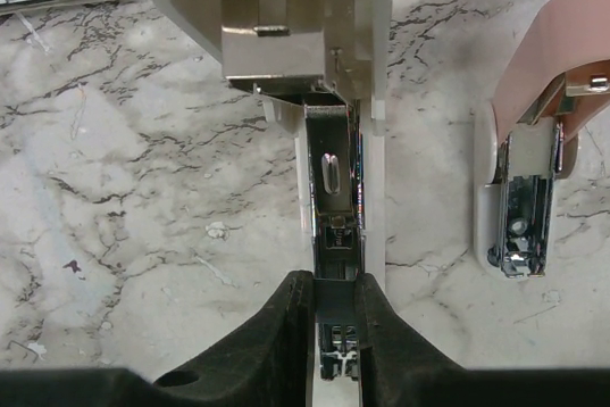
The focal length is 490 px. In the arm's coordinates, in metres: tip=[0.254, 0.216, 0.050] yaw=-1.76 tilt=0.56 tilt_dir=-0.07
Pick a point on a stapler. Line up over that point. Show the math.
Stapler: at (585, 56)
Where the gripper would land: (336, 281)
Error right in the image ≈ 0.053 m
Error up in the image ≈ 0.065 m
Image right, in the arm's axes = (cos(yaw), sin(yaw)) = (cos(-1.76), sin(-1.76)) = (-0.188, -0.982)
Image up, in the arm's axes = (-sin(yaw), cos(yaw)) = (0.982, -0.188)
Move = error right × image right + error up × image up = 0.053 × (-0.188, -0.982) + 0.065 × (0.982, -0.188) = (0.054, -0.064) m
New position = tip + move = (0.254, 0.216) + (0.054, -0.064) = (0.308, 0.152) m
Distance to move = √(0.054² + (-0.064)²) = 0.084 m
Lined up before the move (within 0.02 m)? 0.084 ≥ 0.02, so no
